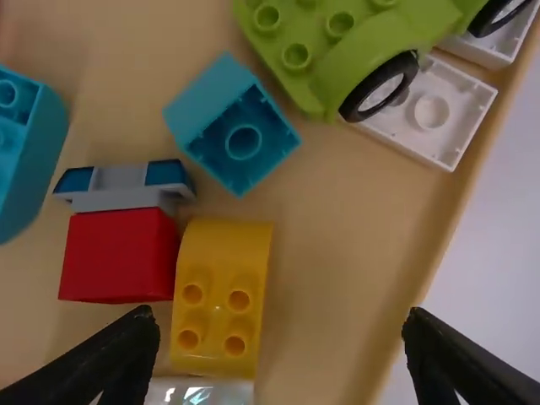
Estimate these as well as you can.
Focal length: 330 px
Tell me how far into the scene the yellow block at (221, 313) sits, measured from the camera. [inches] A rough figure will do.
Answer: 5 in, roughly.
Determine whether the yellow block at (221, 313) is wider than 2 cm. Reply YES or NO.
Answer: YES
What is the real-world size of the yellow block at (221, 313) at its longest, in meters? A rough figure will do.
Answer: Roughly 0.06 m at its longest.
